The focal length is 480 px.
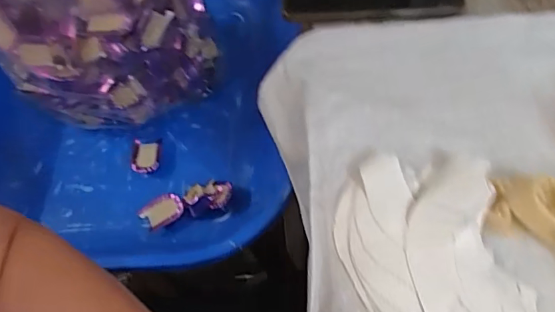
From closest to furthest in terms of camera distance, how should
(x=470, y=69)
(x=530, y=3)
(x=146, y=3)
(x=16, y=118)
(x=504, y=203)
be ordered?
(x=504, y=203), (x=470, y=69), (x=530, y=3), (x=146, y=3), (x=16, y=118)

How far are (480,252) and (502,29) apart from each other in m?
0.20

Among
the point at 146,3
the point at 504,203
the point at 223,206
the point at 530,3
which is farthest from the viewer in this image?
the point at 223,206

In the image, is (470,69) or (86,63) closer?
(470,69)

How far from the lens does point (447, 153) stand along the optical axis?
0.35 metres

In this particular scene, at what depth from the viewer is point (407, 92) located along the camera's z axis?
1.254 feet

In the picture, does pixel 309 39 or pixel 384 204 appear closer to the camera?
pixel 384 204

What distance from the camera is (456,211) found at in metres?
0.31

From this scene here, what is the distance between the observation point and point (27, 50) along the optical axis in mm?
565

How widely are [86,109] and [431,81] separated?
461mm

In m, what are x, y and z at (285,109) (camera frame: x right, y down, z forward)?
(0.007, -0.039, 0.405)

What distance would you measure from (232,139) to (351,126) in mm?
354

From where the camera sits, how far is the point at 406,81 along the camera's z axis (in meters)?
0.39

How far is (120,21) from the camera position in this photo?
54.8 centimetres

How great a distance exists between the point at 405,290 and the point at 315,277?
2.49 inches

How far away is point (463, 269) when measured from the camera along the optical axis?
30.2 cm

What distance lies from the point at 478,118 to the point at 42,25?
486 mm

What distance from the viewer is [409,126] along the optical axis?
370 mm

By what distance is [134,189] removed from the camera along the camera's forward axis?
26.60 inches

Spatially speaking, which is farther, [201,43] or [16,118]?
[16,118]

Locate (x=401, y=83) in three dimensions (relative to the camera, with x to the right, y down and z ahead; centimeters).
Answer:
(10.1, -5.8, 38.4)

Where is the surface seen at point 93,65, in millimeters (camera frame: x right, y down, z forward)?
(-209, -103, 570)

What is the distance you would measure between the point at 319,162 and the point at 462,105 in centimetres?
13.1
